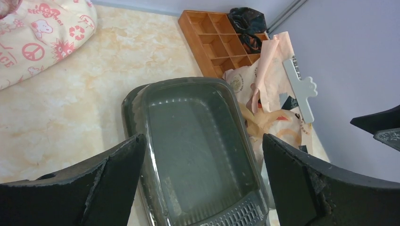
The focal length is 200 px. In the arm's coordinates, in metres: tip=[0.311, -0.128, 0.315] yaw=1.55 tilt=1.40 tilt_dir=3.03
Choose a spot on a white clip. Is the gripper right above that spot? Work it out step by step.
White clip: at (299, 87)
Spot straight below the gripper: (129, 191)
Offset right in the image ≈ 0.288 m
Offset up in the image ≈ 0.207 m
Image right, in the arm's axes = (cos(yaw), sin(yaw)) = (cos(1.55), sin(1.55)) = (0.021, 1.000)
Image up, in the arm's axes = (-sin(yaw), cos(yaw)) = (-1.000, 0.021)
Move = offset right × image right + offset up × image up = 0.288 × (0.021, 1.000) + 0.207 × (-1.000, 0.021) = (-0.201, 0.292) m
Target = tip + move = (0.311, -0.128) + (-0.201, 0.292) = (0.110, 0.164) m
Length of the move = √((-0.201)² + 0.292²) = 0.354 m
Lined up (within 0.02 m)? 0.354 ≥ 0.02, so no
